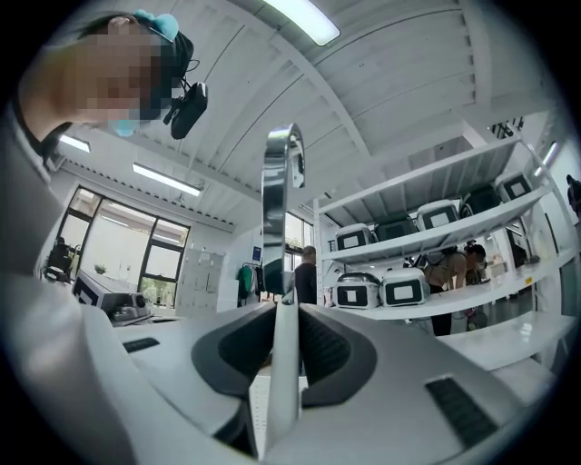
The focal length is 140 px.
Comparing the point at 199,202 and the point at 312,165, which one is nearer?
the point at 312,165

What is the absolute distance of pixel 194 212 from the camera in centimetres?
292.9

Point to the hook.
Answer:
(282, 173)

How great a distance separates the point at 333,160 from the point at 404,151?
0.922 meters

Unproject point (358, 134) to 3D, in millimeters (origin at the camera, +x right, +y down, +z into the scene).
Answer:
(751, -1065, 1226)

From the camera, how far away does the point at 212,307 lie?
8.099ft

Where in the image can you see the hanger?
[282, 364]

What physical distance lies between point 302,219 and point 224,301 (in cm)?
434.5

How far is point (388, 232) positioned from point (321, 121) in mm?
1340

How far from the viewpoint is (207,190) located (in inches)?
89.98

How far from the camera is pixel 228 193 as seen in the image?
2.431 metres

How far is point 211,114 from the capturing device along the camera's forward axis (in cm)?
110.4

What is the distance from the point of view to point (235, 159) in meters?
1.716

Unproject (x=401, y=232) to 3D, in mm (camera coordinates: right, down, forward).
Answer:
(762, 8, 780)

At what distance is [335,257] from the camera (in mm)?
953

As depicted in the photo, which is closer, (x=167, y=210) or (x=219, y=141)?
(x=219, y=141)

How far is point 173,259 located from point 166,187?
163.4cm

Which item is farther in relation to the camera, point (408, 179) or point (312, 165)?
point (312, 165)

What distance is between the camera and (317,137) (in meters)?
1.450
